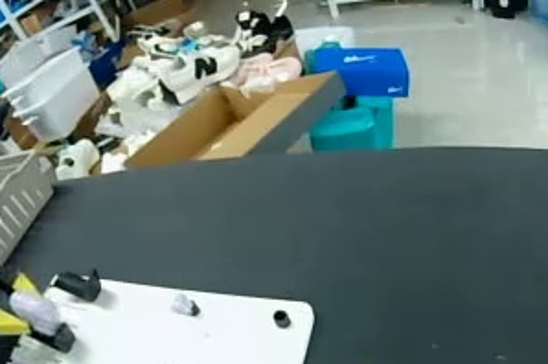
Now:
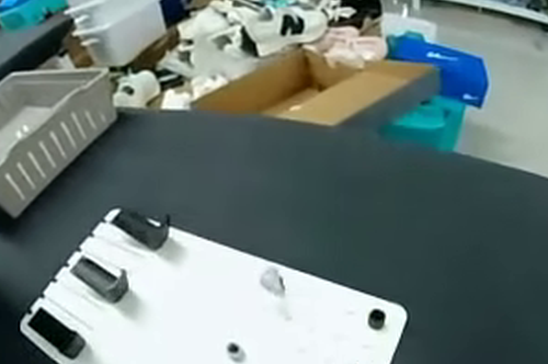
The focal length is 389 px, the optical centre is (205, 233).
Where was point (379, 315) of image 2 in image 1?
[282, 315]
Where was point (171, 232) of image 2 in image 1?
[103, 283]
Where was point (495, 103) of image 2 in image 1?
[424, 88]
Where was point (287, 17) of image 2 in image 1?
[199, 60]
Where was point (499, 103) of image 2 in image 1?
[429, 87]
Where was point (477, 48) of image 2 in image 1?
[397, 40]
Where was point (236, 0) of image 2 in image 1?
[153, 54]
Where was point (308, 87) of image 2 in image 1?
[232, 121]
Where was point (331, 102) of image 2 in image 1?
[245, 132]
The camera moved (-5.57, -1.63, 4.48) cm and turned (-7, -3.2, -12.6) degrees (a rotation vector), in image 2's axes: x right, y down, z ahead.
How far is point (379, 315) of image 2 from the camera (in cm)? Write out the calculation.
Same point in image 1: (282, 315)
Lens distortion: too large to triangulate
Depth ≈ 24.4 cm
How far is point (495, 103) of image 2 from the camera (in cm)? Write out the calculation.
Same point in image 1: (424, 88)
Lens distortion: too large to triangulate
Depth ≈ 141.0 cm
